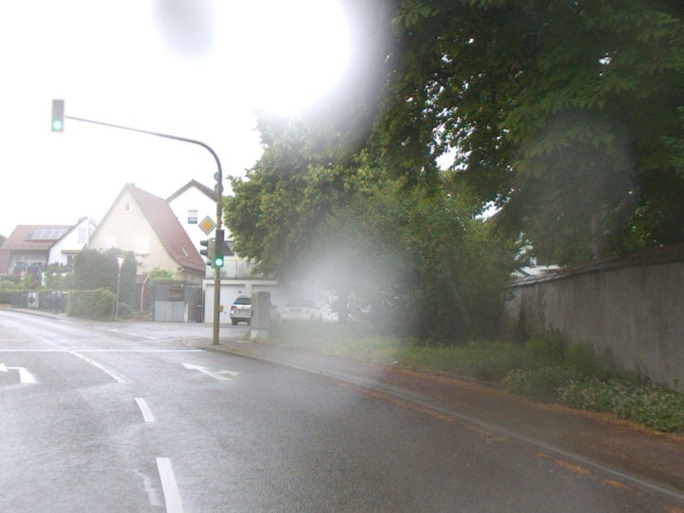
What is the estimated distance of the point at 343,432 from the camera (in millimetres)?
12034

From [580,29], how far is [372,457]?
5.52 meters

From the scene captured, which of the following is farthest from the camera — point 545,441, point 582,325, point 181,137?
point 181,137

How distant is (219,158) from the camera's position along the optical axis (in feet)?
108

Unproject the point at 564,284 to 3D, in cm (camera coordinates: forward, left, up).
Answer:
(2359, -480, -57)

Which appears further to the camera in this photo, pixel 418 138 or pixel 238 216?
pixel 238 216

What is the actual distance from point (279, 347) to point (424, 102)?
7.19 metres

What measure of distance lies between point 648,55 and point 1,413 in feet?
28.6

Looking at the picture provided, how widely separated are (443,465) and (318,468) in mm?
1167

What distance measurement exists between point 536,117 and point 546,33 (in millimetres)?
2920

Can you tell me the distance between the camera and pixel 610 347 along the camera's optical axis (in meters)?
19.6

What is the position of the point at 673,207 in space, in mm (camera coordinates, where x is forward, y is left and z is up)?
(19223, -5797, 815)

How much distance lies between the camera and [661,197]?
17579mm

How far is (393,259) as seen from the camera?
88.4 feet

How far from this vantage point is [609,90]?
11.8 m

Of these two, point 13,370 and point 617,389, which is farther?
point 13,370

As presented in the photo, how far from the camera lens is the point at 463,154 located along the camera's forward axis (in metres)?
25.2

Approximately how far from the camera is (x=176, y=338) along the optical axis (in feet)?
111

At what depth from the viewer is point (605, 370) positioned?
17861mm

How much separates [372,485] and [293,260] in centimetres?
2696

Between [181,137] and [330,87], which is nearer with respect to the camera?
[330,87]

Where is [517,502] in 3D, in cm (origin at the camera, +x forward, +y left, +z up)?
(823, -133, -178)

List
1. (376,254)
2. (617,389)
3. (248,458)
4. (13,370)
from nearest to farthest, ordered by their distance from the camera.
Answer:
(248,458) < (617,389) < (13,370) < (376,254)
